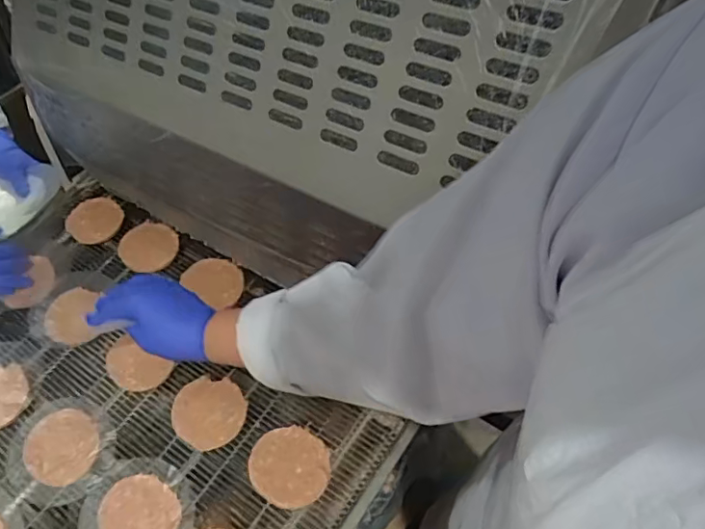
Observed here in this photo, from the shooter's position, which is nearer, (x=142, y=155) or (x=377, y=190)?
(x=377, y=190)

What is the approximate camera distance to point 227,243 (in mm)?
673

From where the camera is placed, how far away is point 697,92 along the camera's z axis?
202 mm

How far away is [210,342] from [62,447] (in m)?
0.242

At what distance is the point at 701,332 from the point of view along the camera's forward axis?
0.190 metres

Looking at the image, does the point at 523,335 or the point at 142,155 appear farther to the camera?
the point at 142,155

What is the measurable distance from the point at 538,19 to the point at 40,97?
0.605 metres

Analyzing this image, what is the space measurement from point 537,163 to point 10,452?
0.619 m

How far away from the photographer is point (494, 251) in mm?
328

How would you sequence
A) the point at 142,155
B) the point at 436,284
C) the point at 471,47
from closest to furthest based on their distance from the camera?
1. the point at 436,284
2. the point at 471,47
3. the point at 142,155

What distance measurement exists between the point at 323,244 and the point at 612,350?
36.7 cm

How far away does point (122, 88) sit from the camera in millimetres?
603

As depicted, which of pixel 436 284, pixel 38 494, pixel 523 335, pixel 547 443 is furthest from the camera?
pixel 38 494

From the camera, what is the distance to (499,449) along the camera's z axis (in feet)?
1.756

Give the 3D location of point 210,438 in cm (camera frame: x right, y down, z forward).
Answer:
(-16.0, 19.6, 59.2)

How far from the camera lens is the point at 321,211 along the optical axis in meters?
0.532

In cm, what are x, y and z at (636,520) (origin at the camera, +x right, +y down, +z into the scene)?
(9.8, 9.1, 20.3)

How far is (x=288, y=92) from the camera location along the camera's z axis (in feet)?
1.672

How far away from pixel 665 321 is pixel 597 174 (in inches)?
2.46

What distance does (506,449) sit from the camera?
52.0 cm

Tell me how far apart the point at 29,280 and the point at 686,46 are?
0.758 m

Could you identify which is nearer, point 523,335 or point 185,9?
point 523,335

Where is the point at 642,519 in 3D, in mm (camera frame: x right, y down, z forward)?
(100, 89, 201)
